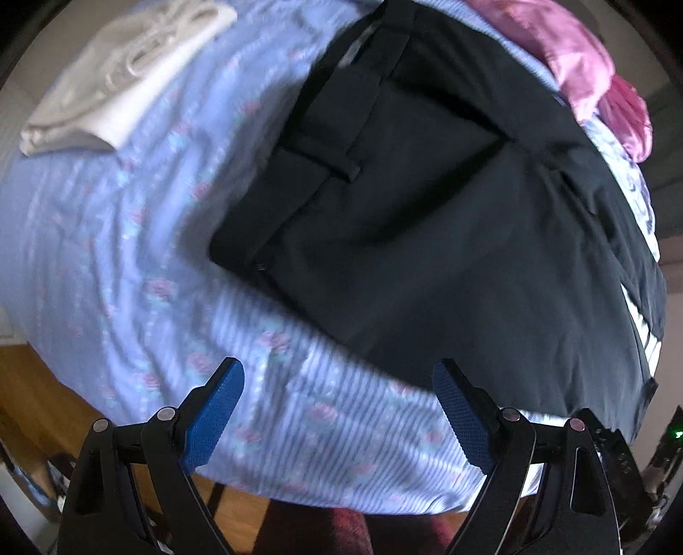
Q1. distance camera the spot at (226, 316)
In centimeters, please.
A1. ~14.9 cm.

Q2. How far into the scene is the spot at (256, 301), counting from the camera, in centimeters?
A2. ~15.0 cm.

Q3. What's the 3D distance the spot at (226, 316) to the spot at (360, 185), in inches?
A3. ~4.3 in.

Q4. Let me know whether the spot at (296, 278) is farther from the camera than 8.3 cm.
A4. Yes.

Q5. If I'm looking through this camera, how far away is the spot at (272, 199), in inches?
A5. ~4.9 in.

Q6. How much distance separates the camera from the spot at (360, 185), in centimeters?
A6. ~12.9 cm.

